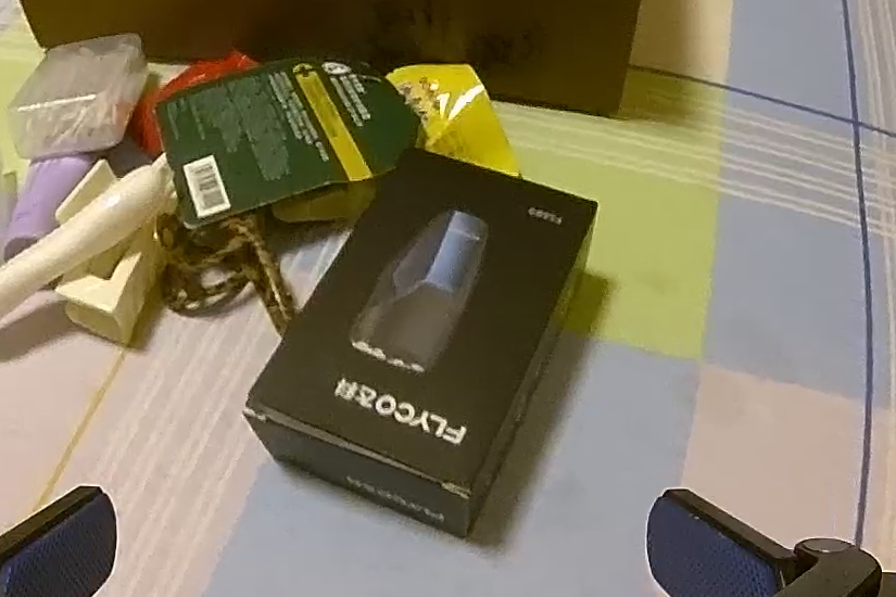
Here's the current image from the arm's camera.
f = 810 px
Operator: If the robot picked up the black box seen at (399,384), would it need to carry it left or right to reach the purple tube?
Robot: left
Operator: Quick one: the black box seen at (399,384) wider than 0.14 m? (Y/N)
Robot: N
Operator: Starting from the purple tube, which way in the image do you go to reach the black box seen at (399,384): up or down?
Robot: down
